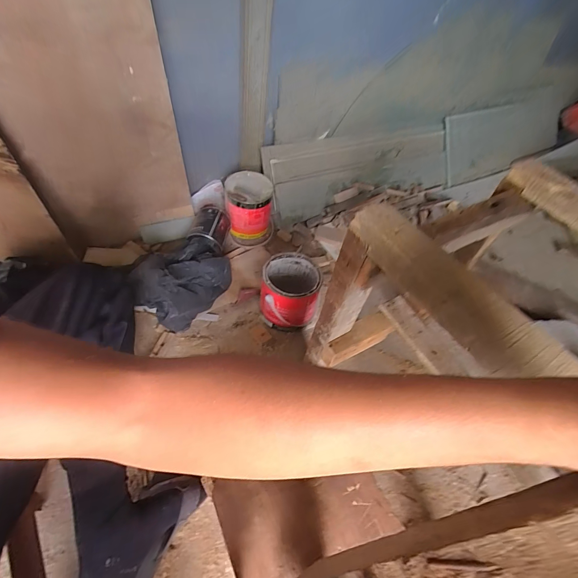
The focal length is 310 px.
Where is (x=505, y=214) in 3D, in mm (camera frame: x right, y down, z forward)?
(335, -115, 480)

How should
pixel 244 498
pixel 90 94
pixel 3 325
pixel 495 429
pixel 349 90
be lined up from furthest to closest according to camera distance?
pixel 349 90 > pixel 90 94 > pixel 244 498 > pixel 3 325 > pixel 495 429

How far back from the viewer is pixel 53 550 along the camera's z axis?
1.797 feet

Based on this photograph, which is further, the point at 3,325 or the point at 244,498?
the point at 244,498

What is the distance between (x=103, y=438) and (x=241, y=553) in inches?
12.58

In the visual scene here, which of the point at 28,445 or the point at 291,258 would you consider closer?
the point at 28,445

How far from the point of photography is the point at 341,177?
1153 mm

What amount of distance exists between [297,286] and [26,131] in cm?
71.3

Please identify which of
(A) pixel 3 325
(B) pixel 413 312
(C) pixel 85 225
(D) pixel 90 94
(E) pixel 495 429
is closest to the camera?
(E) pixel 495 429

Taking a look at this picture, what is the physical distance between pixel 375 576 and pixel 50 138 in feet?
3.135

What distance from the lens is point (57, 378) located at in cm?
17.5

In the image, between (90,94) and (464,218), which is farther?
(90,94)

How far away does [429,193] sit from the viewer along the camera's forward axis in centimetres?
136.0

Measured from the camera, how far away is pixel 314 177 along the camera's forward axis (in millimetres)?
1101

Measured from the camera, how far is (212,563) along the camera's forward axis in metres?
0.539

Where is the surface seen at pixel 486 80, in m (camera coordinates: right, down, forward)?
(0.845, -0.890, 1.326)

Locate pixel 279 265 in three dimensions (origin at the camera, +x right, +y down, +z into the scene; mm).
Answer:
(-25, -63, 838)

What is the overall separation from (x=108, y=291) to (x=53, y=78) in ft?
1.706

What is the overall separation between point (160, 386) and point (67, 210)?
832mm

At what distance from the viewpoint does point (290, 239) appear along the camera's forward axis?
1.068 metres

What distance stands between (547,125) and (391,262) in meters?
2.078

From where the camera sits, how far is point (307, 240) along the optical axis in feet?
3.455

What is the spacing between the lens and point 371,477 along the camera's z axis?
0.465 m
